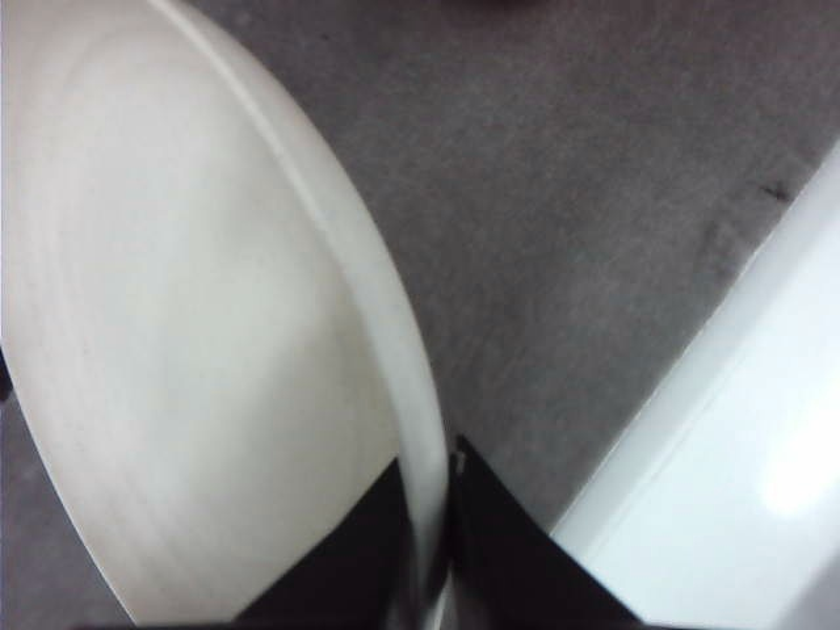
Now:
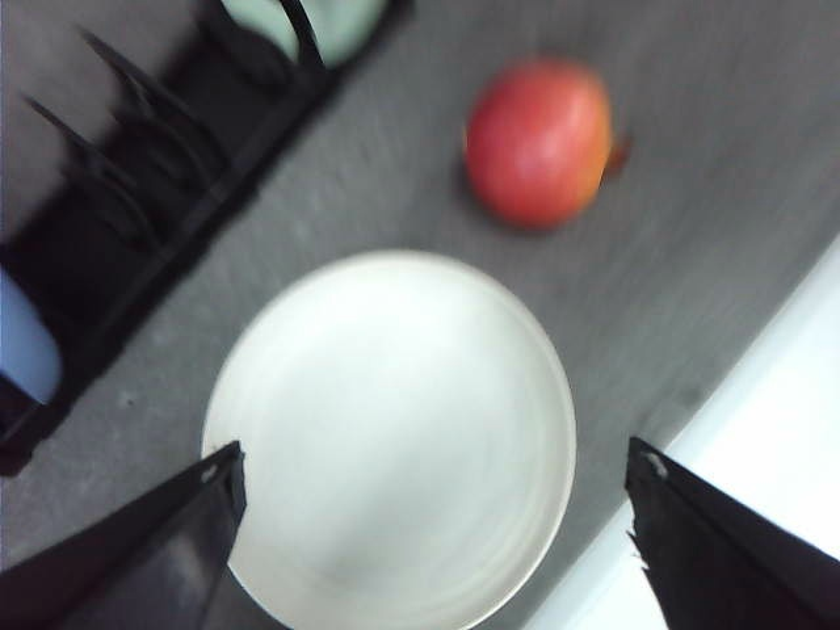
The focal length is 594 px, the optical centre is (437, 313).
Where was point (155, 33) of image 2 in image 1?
out of view
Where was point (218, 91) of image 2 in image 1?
out of view
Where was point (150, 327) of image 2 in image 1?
hidden
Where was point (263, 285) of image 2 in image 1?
hidden
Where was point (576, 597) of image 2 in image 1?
[622, 478]
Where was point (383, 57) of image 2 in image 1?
out of view
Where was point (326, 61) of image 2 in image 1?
out of view
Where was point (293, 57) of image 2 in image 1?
out of view
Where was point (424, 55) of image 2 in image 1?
out of view
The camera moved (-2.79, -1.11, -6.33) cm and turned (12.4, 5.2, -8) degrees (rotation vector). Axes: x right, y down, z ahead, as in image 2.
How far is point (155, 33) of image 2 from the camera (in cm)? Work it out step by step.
Same point in image 1: out of view, so can't triangulate
Depth by eye ~ 43.4 cm
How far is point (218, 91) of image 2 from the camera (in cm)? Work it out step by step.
Same point in image 1: out of view, so can't triangulate
Depth by eye ~ 40.0 cm
